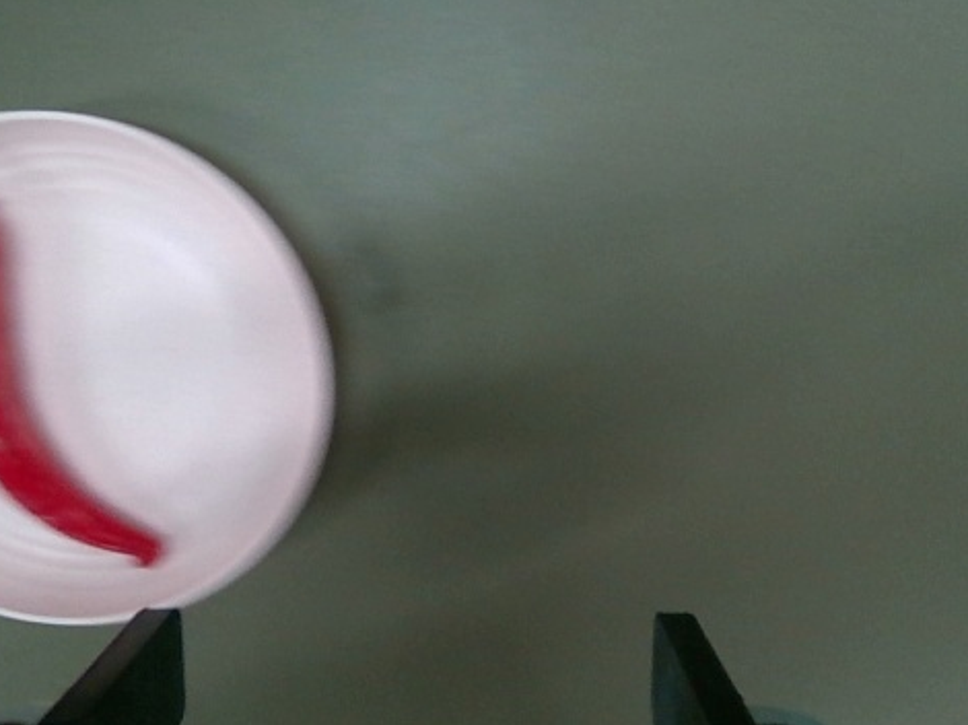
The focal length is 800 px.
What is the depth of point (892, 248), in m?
0.328
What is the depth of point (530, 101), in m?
0.311
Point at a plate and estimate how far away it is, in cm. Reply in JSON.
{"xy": [169, 336], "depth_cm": 31.5}
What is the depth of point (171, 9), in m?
0.300
